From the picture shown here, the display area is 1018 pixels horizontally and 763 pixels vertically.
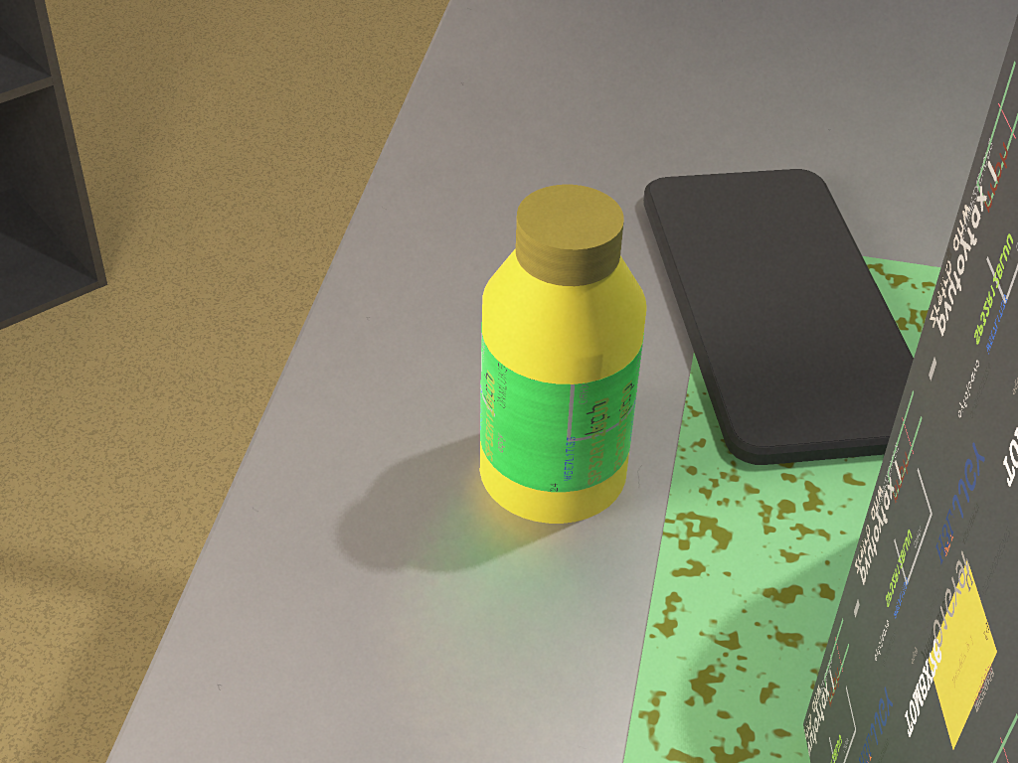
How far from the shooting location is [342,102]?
7.340ft

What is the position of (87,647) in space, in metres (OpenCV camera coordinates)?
(-0.439, 0.277, 1.486)

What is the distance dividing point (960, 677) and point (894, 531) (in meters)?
0.049

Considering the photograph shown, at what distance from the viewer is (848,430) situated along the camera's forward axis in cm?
47.2

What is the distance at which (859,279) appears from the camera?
1.737ft

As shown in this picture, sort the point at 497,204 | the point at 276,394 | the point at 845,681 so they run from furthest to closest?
1. the point at 497,204
2. the point at 276,394
3. the point at 845,681

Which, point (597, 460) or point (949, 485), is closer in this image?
point (949, 485)

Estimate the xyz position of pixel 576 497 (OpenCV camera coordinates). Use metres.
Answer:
(0.021, 0.036, 0.444)

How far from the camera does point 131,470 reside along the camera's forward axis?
5.467 feet

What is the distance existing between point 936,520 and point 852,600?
67 millimetres

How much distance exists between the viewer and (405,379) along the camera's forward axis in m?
0.498

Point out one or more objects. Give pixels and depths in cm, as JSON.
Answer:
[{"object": "bottle", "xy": [561, 360], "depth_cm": 40.3}]

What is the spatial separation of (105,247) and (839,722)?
1.746 metres

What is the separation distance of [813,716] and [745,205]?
237 mm

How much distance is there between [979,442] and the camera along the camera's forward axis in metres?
0.263

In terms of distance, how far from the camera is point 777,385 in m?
0.487

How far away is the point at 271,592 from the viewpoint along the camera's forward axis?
0.429 metres

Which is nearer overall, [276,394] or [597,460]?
[597,460]
